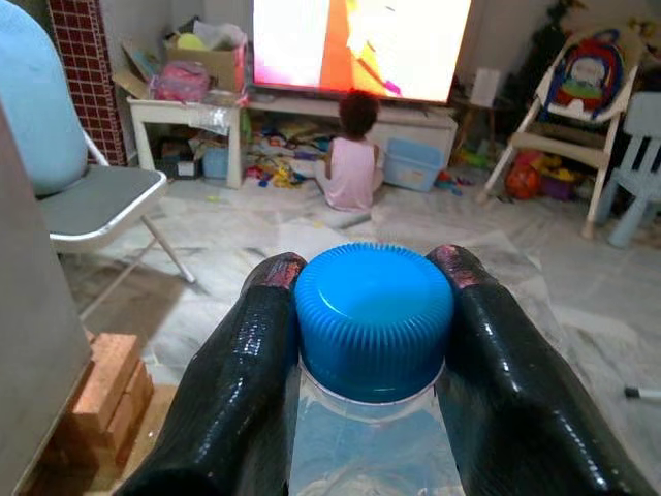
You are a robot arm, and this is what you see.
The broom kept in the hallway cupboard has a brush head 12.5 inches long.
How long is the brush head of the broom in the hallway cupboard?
The broom's brush head is 12.5 inches long.
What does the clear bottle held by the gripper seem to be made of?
Plastic
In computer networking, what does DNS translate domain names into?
IP addresses
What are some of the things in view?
Bottle, chairs, television, child, toys, bricks
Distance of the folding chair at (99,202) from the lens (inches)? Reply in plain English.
Depth: 40 inches.
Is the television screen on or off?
The television screen is on.
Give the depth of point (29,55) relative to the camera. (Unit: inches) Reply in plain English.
Close to 40 inches.
